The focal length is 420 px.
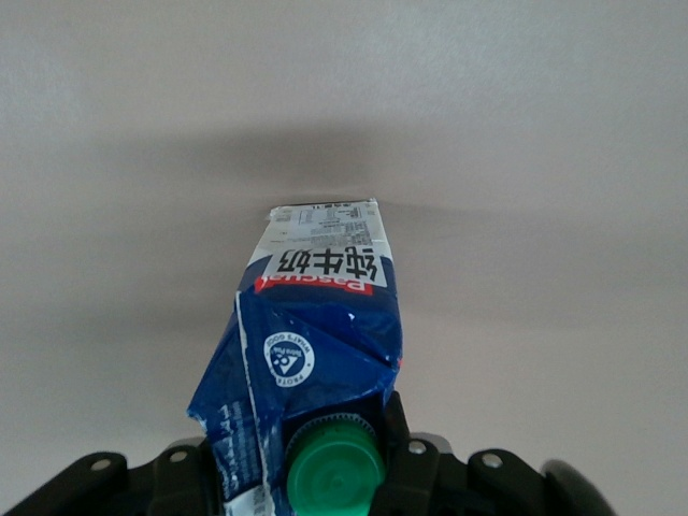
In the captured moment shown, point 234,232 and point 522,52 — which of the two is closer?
point 522,52

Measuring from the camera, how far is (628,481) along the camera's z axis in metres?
0.368

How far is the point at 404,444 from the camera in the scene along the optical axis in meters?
0.117

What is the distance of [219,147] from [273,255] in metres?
0.143

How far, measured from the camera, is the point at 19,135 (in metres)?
0.284

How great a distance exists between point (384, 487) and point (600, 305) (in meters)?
0.286

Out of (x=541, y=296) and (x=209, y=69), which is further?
(x=541, y=296)

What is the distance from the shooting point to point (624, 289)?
0.306 metres

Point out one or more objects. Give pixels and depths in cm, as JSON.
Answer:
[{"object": "green cap", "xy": [333, 462], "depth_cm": 11.6}]

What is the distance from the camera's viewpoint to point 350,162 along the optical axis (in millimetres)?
282

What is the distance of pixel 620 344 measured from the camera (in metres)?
0.322

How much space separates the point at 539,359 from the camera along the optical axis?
0.329m

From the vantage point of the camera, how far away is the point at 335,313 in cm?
12.8

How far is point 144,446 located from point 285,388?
33.2cm

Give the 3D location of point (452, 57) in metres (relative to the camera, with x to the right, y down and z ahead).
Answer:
(0.065, -0.125, 0.256)

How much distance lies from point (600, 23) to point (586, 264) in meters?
0.157

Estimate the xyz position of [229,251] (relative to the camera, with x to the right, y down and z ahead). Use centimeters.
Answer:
(-8.7, -0.6, 30.7)

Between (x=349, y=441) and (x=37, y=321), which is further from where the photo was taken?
(x=37, y=321)
